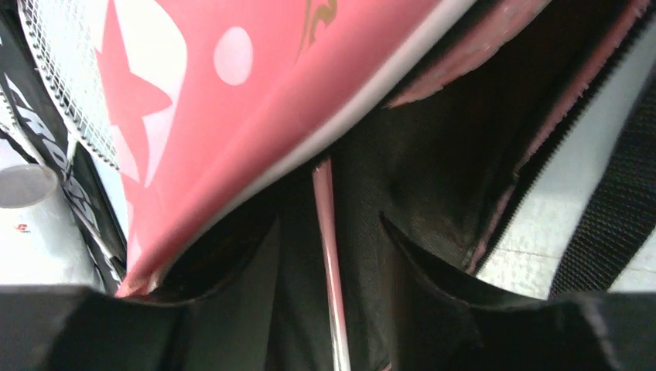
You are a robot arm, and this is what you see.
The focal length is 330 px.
1. Test item: indicate whether the black strap at (606,224) is located left or right of the gripper.
Right.
2. How much more forward travel do the fingers need to be level with the pink racket shaft at (325,209) in centimeters? No need to be exact. Don't use digits.
Three centimetres.
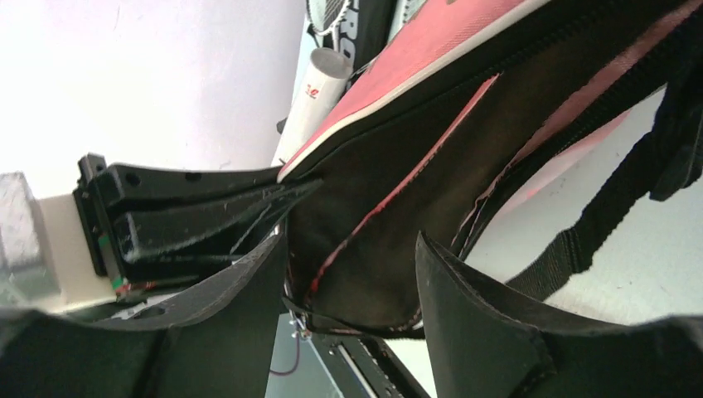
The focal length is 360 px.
3. Test item: indicate whether the white tube at (319,91) is located left or right of the gripper.
Left.
4. How much more forward travel do the fingers need to be level with the white tube at (319,91) in centimeters? No need to be exact. Don't use digits.
Thirty-seven centimetres.
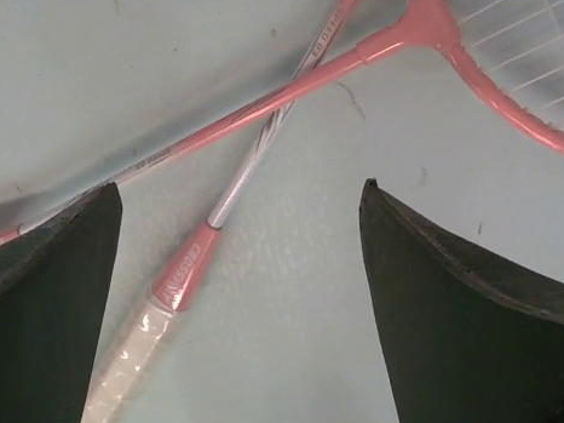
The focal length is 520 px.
5. Test item: indicate whether the pink rackets at (426,29) is located left or right of the gripper.
Right.
6. How much more forward travel do the fingers need to be level with the pink rackets at (426,29) in centimeters? No need to be exact. Don't use digits.
Five centimetres.
